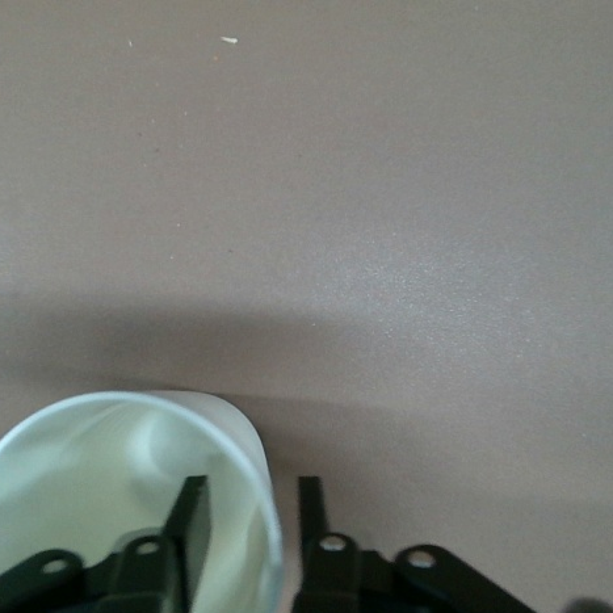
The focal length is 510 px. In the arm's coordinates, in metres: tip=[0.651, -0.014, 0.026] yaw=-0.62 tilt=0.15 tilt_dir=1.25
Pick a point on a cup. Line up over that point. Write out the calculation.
Cup: at (91, 471)
Where the gripper would land: (259, 476)
Error right in the picture ≈ -0.052 m
Error up in the picture ≈ 0.011 m
Picture right, in the arm's axes = (cos(yaw), sin(yaw)) = (cos(-0.62), sin(-0.62)) = (0.814, -0.581)
Picture up, in the arm's axes = (-sin(yaw), cos(yaw)) = (0.581, 0.814)
Move = error right × picture right + error up × picture up = -0.052 × (0.814, -0.581) + 0.011 × (0.581, 0.814) = (-0.036, 0.039) m
Target = tip + move = (0.651, -0.014) + (-0.036, 0.039) = (0.615, 0.025) m
Length of the move = √((-0.036)² + 0.039²) = 0.053 m
Lined up to begin with (within 0.02 m)? 0.053 ≥ 0.02, so no
